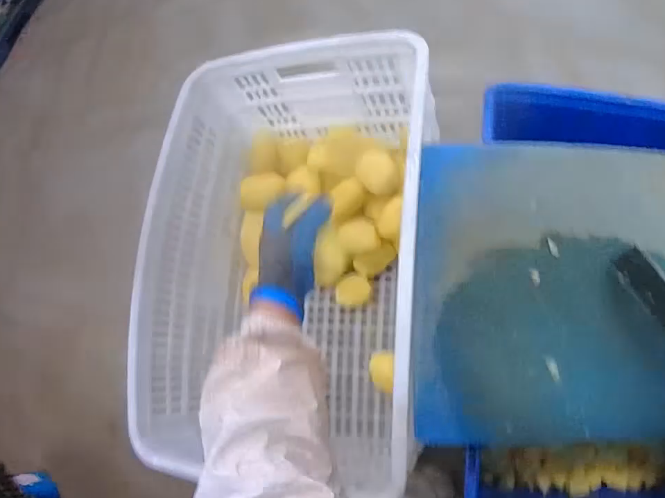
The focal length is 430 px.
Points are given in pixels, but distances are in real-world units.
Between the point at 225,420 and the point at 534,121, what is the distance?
0.489m

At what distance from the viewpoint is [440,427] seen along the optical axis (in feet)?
1.348

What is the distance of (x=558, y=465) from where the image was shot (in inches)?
19.50

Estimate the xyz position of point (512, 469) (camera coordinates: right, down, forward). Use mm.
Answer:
(256, 335, 541)

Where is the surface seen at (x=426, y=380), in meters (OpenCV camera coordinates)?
(0.096, 0.139, 0.429)

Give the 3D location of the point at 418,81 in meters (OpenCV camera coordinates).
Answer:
(0.094, -0.210, 0.497)

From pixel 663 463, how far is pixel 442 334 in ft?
1.469

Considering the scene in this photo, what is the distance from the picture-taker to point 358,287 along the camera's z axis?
2.462ft

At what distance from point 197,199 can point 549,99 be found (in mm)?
554

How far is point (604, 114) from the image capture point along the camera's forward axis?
46.6cm

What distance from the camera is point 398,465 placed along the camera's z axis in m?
0.399

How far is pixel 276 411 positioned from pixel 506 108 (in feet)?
1.478

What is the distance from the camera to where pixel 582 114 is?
0.474m

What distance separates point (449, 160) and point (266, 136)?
44.7 centimetres

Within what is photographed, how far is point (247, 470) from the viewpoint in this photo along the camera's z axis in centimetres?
27.3

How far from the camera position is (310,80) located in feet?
2.181

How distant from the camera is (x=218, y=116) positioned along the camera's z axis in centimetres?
72.3

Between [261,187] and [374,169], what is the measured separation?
0.220 metres
